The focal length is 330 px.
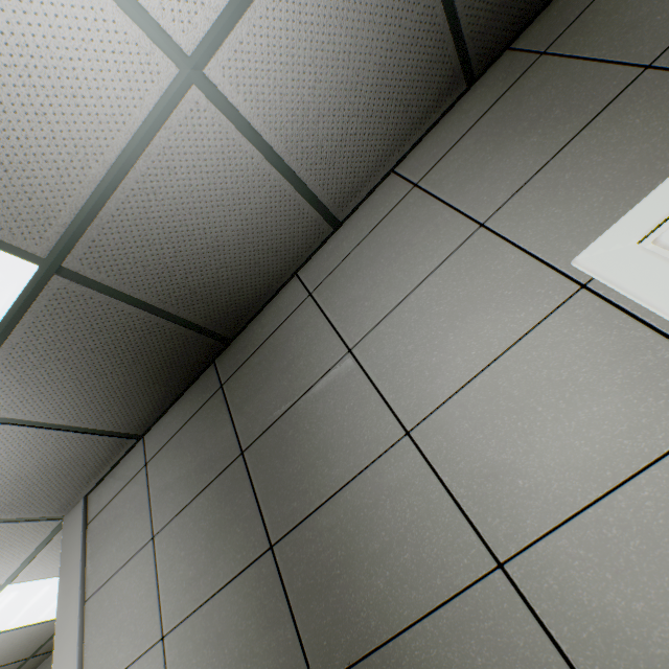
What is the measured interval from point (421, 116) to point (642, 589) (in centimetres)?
203

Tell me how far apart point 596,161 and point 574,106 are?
1.09 ft

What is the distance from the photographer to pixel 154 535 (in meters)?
1.97

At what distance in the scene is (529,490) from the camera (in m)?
1.04

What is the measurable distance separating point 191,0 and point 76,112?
55 cm

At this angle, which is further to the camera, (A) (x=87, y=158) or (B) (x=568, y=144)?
(B) (x=568, y=144)

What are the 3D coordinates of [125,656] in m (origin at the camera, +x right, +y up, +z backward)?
(-1.09, -1.69, -1.75)

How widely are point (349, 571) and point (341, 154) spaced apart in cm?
186

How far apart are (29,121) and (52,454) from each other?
6.35ft

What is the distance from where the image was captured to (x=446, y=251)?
1.52 m

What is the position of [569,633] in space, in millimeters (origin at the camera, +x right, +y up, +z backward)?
(621, -792, -885)

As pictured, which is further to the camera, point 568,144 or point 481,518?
point 568,144

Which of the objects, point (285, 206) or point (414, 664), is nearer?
point (414, 664)

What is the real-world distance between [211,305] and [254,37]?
1240 mm

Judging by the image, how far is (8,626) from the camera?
10.8 feet

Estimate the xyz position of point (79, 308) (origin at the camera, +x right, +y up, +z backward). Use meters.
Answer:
(-1.23, 0.12, -1.62)

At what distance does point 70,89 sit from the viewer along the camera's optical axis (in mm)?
1136

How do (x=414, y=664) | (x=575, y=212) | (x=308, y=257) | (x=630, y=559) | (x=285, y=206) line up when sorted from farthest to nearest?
(x=308, y=257), (x=285, y=206), (x=575, y=212), (x=414, y=664), (x=630, y=559)

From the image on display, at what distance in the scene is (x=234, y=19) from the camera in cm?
121

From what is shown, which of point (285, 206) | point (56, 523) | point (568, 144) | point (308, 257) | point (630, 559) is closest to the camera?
point (630, 559)

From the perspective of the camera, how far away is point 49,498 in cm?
237

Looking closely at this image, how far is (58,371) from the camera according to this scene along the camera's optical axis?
1779 millimetres

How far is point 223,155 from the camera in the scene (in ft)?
4.81
